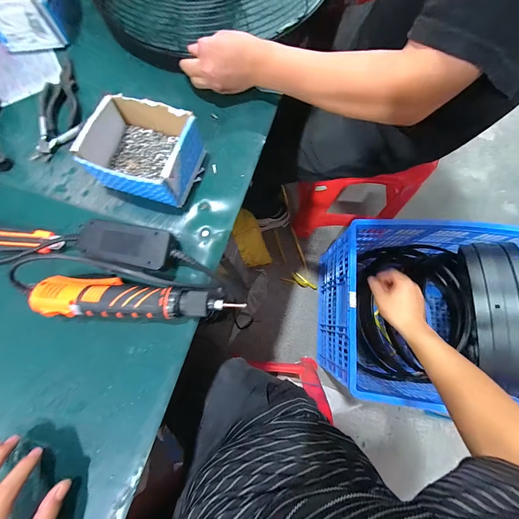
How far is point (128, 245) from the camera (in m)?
0.33
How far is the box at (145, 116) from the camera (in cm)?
36.8
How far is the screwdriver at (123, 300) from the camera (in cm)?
33.9
